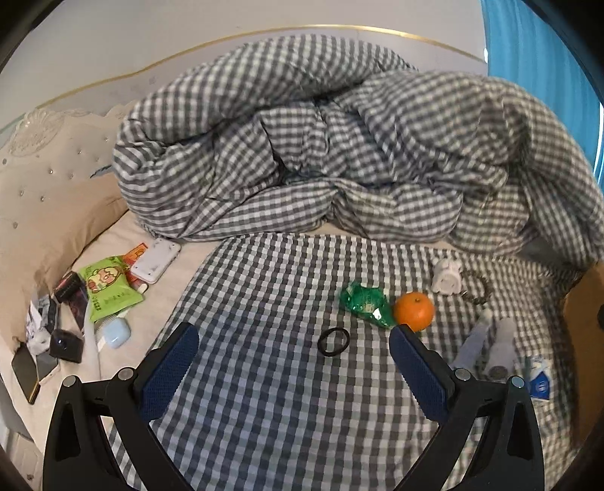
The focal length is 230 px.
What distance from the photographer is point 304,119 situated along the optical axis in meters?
0.357

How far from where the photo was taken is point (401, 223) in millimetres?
372

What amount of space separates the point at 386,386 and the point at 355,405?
0.134ft

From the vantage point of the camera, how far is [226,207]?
40.4cm

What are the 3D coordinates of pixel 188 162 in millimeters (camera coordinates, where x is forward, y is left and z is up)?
(320, 165, 151)

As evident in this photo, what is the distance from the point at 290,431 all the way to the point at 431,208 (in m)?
0.401

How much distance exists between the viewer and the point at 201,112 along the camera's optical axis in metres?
0.268

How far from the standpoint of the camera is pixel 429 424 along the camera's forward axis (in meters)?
0.176

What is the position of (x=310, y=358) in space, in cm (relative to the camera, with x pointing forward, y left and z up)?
(25.9, -2.1, -11.8)

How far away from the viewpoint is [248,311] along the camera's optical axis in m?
0.321

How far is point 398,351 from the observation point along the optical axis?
10.1 cm

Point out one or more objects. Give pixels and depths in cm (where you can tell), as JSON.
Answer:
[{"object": "green wrapper", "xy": [365, 304], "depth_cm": 28.7}, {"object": "bunched checked duvet", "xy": [321, 150], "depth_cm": 37.4}, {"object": "green snack bag", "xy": [107, 283], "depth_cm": 30.5}, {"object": "black ring", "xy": [333, 341]}, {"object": "white figurine", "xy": [447, 276], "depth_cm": 29.4}, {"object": "pillow", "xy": [45, 211]}]

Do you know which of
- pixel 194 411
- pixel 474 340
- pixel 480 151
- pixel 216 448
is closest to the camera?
pixel 216 448

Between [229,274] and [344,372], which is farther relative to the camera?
[229,274]

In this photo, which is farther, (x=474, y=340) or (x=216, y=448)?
(x=474, y=340)

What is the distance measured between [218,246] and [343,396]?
0.319 metres

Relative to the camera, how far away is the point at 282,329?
29.5 cm

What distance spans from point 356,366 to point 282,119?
0.385 meters
